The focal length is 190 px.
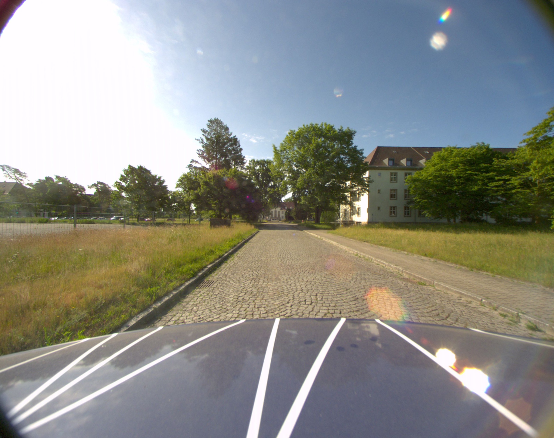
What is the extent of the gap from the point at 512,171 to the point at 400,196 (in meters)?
15.0

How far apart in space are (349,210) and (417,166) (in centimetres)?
1673

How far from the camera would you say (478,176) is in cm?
2590

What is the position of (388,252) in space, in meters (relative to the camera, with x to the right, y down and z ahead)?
(5.52, 1.56, 9.75)

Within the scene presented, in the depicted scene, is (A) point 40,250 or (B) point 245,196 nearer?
(A) point 40,250

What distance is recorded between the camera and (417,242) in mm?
10269

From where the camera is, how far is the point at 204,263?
6.72 m

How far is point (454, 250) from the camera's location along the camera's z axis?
7768 mm

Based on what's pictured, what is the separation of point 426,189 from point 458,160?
18.3ft

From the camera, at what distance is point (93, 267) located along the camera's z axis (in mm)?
4566

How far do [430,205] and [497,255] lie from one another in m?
29.5

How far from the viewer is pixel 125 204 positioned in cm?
3827

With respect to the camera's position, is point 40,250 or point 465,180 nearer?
point 40,250

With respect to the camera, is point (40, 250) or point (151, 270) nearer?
point (151, 270)

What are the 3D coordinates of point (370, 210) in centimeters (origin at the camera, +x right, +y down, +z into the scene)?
(1891, -224, 3959)

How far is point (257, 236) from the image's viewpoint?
18160 millimetres

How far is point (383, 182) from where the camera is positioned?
130 feet

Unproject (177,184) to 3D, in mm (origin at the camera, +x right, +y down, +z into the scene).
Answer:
(-19785, -7202, 38297)

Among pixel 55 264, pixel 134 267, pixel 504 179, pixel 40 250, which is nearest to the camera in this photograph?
pixel 134 267

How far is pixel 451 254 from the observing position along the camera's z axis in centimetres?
731

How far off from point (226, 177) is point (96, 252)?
30.6m

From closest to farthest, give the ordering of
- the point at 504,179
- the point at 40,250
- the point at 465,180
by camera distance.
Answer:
the point at 40,250 < the point at 504,179 < the point at 465,180

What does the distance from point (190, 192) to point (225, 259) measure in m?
29.3
